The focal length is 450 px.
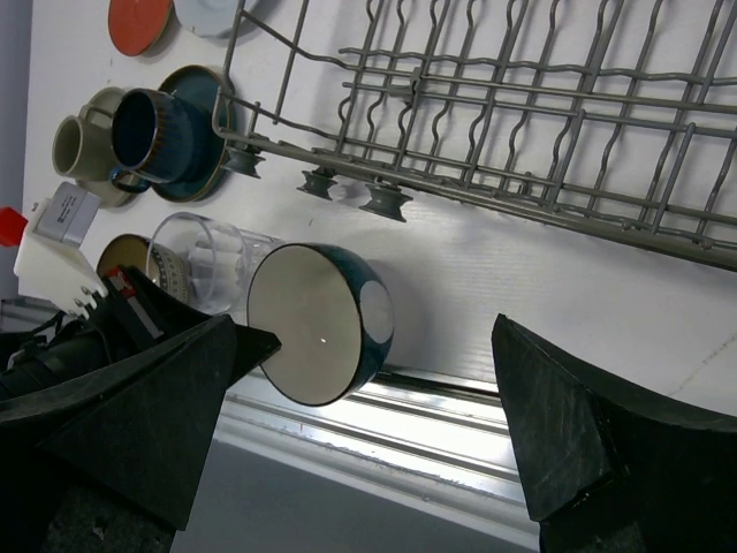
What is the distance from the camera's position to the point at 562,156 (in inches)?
11.34

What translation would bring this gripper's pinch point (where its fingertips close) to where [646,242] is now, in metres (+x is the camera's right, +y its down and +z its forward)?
(0.122, -0.032, 0.046)

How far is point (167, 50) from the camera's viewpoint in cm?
50.1

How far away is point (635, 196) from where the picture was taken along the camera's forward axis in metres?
0.267

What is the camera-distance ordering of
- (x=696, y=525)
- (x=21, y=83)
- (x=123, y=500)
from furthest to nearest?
(x=21, y=83) > (x=123, y=500) > (x=696, y=525)

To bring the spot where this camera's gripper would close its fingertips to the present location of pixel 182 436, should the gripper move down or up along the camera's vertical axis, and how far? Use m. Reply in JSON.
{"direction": "down", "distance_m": 0.022}

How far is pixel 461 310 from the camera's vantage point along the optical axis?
1.062 ft

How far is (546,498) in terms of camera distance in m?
0.103

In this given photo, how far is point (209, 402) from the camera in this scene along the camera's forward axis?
129 millimetres

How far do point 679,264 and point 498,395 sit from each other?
5.40 inches

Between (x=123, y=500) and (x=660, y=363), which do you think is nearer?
(x=123, y=500)

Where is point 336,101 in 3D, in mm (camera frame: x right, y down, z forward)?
(-34, -145, 382)

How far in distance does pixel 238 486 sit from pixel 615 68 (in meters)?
0.454

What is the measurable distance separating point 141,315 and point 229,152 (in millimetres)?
126

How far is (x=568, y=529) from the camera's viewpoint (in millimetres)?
91

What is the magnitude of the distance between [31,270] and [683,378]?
37.9 cm

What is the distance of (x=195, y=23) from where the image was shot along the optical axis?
450mm

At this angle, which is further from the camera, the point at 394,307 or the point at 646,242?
the point at 394,307

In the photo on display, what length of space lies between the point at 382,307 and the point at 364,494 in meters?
0.164

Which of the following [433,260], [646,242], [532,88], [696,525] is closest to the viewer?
[696,525]

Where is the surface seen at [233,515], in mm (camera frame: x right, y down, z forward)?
(-138, 230, 429)

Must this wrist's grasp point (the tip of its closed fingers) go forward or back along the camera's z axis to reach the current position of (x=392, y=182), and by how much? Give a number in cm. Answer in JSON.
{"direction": "forward", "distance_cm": 11.7}

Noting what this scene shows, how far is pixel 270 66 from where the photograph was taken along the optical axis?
1.387ft

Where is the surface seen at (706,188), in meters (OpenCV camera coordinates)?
(0.183, -0.047, 0.249)

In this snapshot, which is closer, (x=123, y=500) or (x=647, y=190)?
(x=123, y=500)

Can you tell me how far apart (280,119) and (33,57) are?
550 millimetres

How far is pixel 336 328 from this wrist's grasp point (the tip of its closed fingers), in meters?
0.171
